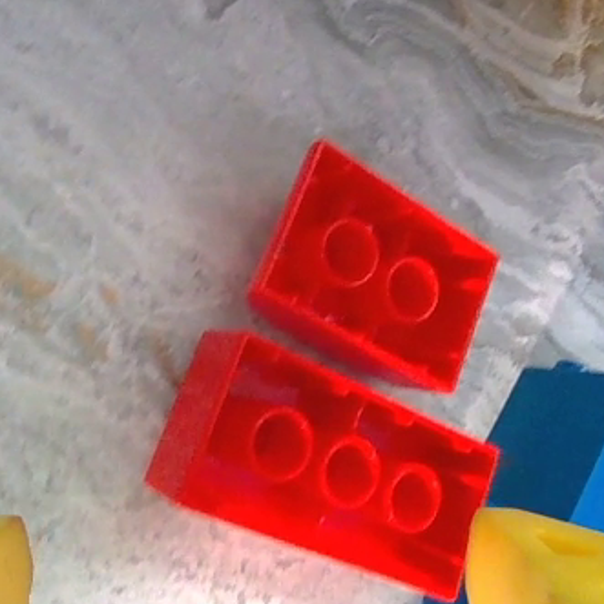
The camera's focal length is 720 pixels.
Suppose the image is mirrored top-to-bottom; is the shiny red plastic brick seen at (276, 446) then positioned higher in it than the red lego seen at (365, 276)?
=> Yes.
Viewed upside down, would the red lego seen at (365, 276) look higher in the photo than the shiny red plastic brick seen at (276, 446)?
=> No.
